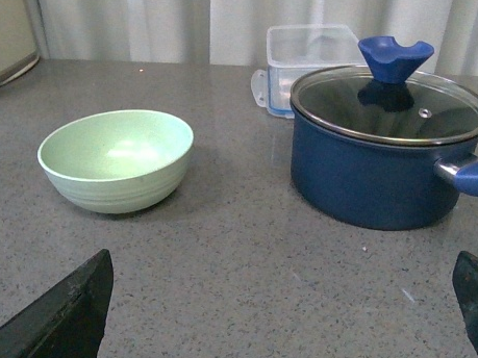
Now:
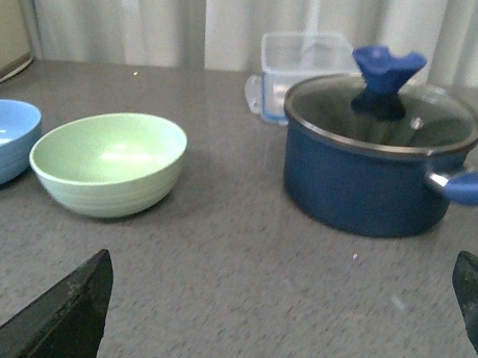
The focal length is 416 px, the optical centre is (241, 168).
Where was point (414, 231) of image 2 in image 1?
[424, 223]
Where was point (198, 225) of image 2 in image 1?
[206, 220]
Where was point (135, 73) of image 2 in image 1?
[141, 70]
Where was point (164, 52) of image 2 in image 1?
[169, 48]
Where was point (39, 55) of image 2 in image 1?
[44, 54]
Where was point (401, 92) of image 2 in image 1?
[409, 81]
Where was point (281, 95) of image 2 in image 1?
[287, 88]
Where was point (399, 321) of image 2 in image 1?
[409, 312]
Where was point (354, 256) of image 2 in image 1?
[363, 248]
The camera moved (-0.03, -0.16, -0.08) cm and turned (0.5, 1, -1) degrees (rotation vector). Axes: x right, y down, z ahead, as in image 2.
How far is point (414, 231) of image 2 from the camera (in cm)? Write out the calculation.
Same point in image 1: (424, 223)
Lens distortion: small
With the camera's turn undone = (424, 223) rotated by (-0.5, -1, 1) degrees = (415, 229)
Disparity in y = 229 - 231 = -2 px, too small to triangulate
Depth by eye ≈ 34.6 cm
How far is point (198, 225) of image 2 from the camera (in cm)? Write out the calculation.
Same point in image 1: (206, 220)
Lens distortion: small
With the camera's turn undone = (206, 220) rotated by (-0.5, -1, 1) degrees = (198, 223)
Disparity in y = 223 - 225 = -2 px, too small to triangulate
Depth by eye ≈ 35.7 cm
